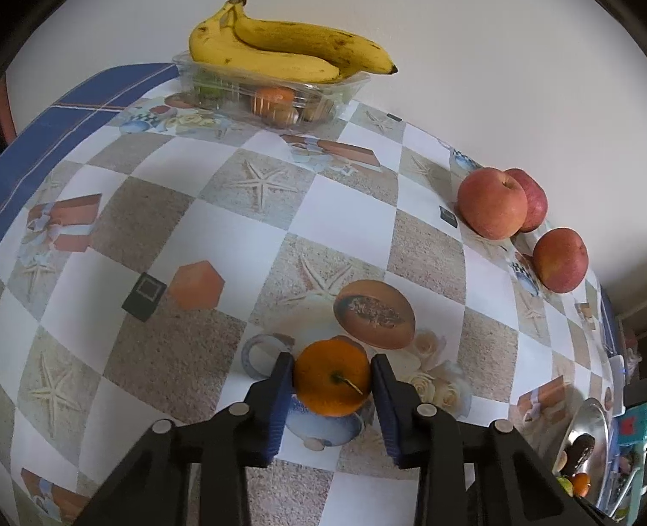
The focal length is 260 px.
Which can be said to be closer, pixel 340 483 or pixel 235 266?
pixel 340 483

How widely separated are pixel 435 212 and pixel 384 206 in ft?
0.188

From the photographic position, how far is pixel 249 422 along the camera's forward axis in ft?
0.227

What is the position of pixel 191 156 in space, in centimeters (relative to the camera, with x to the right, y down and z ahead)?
(-10.5, -8.7, 17.9)

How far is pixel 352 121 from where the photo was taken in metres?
0.276

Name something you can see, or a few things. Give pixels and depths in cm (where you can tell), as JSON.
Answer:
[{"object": "tray", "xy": [590, 435]}, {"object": "small orange mandarin", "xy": [332, 375], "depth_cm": 10.4}, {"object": "clear plastic box", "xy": [265, 97]}]

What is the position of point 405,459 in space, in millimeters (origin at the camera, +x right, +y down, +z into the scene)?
(24, 56, 58)

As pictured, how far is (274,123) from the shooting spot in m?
0.224

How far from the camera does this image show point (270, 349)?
5.07 inches

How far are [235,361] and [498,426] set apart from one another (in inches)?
4.70

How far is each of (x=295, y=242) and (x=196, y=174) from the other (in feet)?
0.307

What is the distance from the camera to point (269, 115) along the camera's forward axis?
21.8 cm

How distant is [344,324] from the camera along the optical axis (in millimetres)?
146

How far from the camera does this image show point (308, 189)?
18.8 centimetres

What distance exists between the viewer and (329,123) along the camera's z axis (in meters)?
0.259

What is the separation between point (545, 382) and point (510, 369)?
6.4 centimetres

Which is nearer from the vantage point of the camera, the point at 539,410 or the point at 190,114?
the point at 539,410

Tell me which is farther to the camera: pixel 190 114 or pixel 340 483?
pixel 190 114
